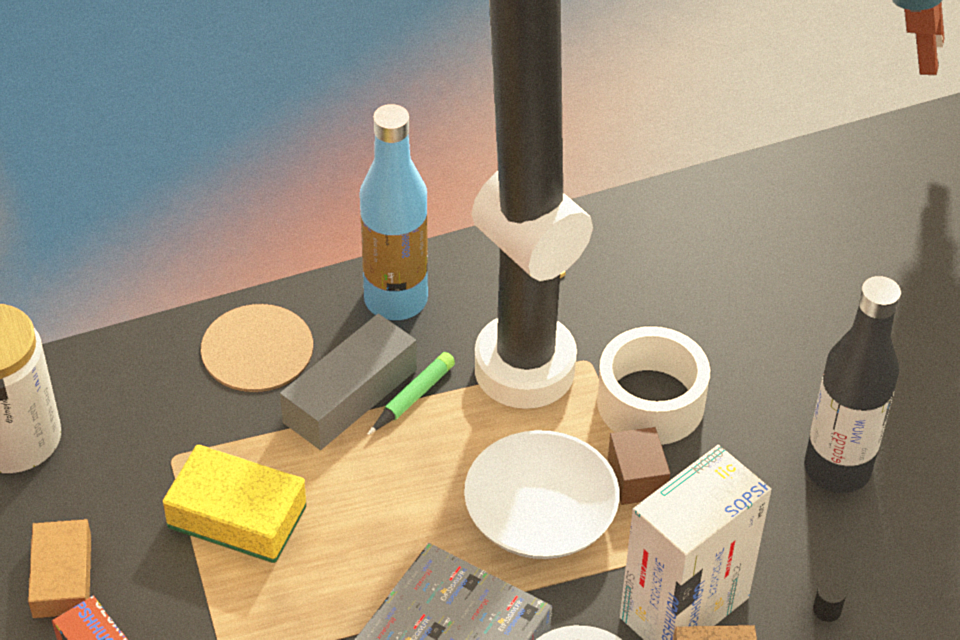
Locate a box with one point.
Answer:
(59,567)

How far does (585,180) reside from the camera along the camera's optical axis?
3215 millimetres

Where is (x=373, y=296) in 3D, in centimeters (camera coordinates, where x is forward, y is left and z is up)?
(185.7, 9.9, 2.2)

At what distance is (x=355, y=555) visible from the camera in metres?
1.694

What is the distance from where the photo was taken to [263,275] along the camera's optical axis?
3070mm

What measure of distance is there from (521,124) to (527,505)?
0.356 m

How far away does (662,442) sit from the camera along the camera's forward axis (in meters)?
1.774

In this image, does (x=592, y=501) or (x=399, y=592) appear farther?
(x=592, y=501)

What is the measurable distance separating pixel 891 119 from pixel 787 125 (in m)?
1.255

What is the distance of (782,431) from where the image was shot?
1790 mm

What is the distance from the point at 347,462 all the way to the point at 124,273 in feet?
4.567

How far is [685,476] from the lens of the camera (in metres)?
1.563

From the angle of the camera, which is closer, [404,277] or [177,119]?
[404,277]

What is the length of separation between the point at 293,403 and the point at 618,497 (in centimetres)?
29.5

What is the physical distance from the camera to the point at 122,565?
5.533ft

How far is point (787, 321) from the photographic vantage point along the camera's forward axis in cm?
187.6

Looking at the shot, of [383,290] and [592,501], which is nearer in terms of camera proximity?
[592,501]

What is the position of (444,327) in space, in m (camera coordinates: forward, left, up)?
(1.865, 0.033, -0.007)
